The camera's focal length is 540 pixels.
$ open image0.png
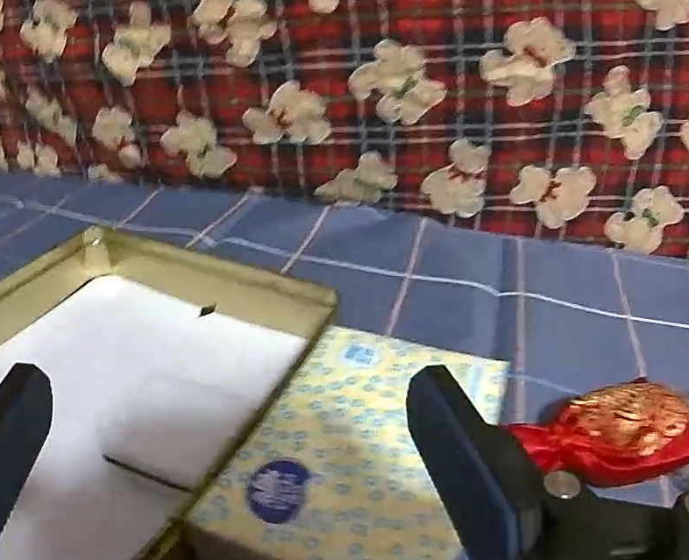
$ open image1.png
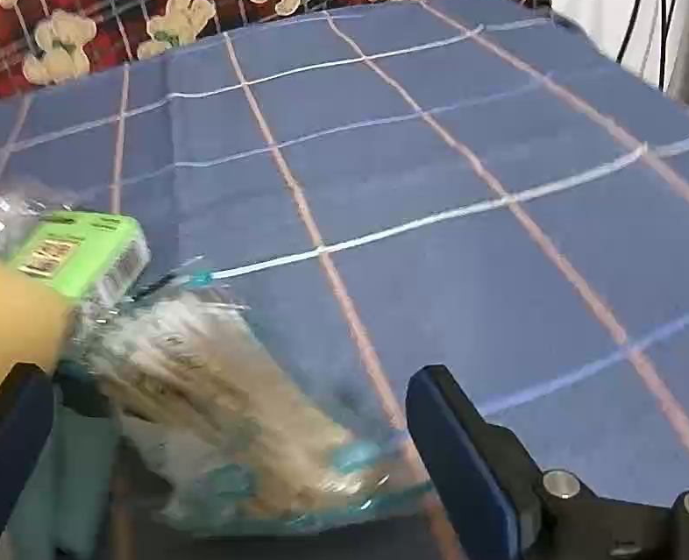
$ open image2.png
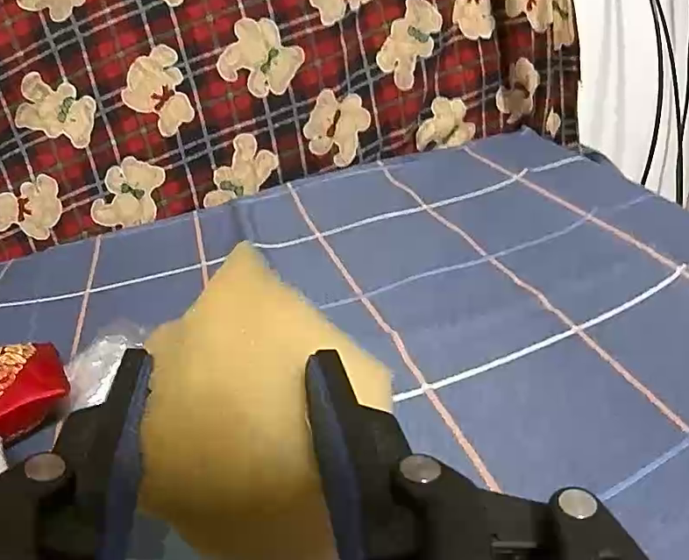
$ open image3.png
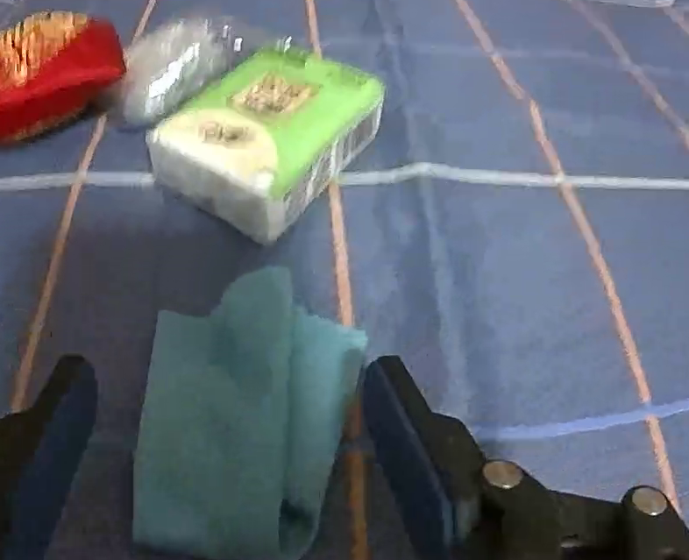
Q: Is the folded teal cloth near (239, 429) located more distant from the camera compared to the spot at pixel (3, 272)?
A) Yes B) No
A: B
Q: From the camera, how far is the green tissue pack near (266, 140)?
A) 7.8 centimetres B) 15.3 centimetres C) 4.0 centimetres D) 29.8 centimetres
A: B
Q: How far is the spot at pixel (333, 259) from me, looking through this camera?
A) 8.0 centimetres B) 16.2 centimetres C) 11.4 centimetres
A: B
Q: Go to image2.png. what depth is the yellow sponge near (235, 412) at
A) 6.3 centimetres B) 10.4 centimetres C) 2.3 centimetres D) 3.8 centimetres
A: B
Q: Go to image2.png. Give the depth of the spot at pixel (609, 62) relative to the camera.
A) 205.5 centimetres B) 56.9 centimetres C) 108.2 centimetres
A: B
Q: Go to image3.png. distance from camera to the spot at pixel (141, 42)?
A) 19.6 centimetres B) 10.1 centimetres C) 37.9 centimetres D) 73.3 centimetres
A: A
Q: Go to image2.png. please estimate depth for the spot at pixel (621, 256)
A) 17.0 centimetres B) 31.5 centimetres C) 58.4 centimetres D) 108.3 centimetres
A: B
